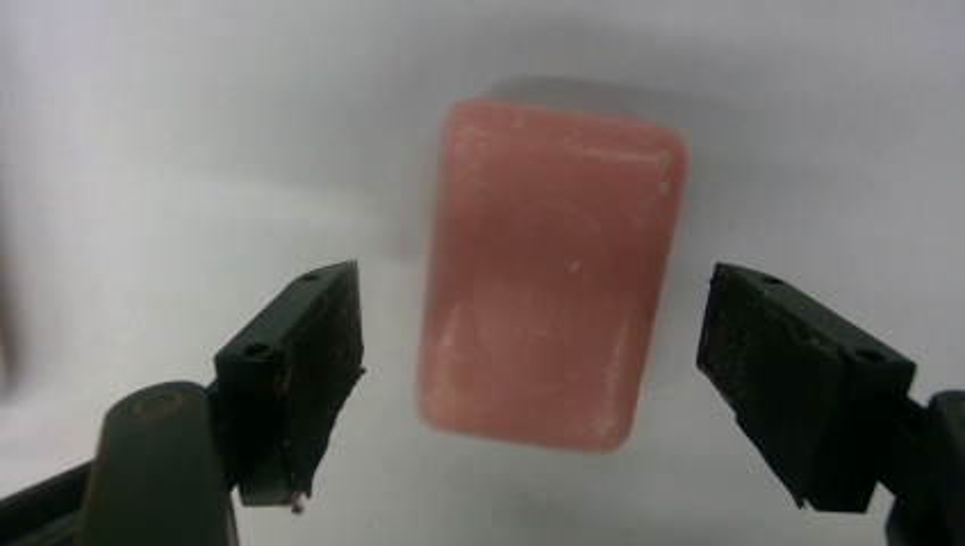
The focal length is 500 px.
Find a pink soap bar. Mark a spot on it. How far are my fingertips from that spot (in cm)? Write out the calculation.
Where the fingertips would meet: at (520, 310), depth ≈ 11.2 cm
Pink soap bar: at (551, 274), depth ≈ 10.5 cm
Ahead = object depth − fingertip depth = 10.5 − 11.2 = -0.7 cm
Right of the fingertips ≈ 0.6 cm
Down from the fingertips ≈ -0.8 cm
Total distance = √(ahead² + right² + down²) = √((-0.7)² + 0.6² + (-0.8)²) = 1.2 cm
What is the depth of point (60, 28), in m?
0.13
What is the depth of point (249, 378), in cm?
6.6
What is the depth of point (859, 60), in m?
0.12
